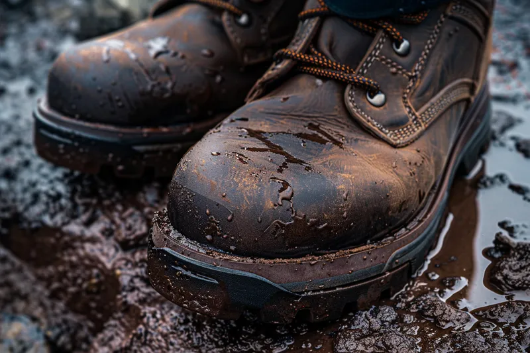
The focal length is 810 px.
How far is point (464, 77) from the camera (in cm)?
42.4
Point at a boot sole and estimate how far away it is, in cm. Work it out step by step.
Pixel: (309, 273)
Edges: (174, 302), (487, 146)
Span in the image = √((487 − 174)² + (302 − 146)²) = 350 px
Real span ≈ 15.1 cm
Distance = focal length × real span / span in the image = 810 × 15.1 / 350 = 34.9 cm
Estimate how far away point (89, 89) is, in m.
0.463
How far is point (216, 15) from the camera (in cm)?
48.7
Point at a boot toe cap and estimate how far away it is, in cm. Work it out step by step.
Pixel: (283, 193)
Edges: (172, 185), (417, 201)
Span in the image = √((417 − 172)² + (201 − 185)²) = 246 px
Real span ≈ 10.6 cm
Distance = focal length × real span / span in the image = 810 × 10.6 / 246 = 34.9 cm
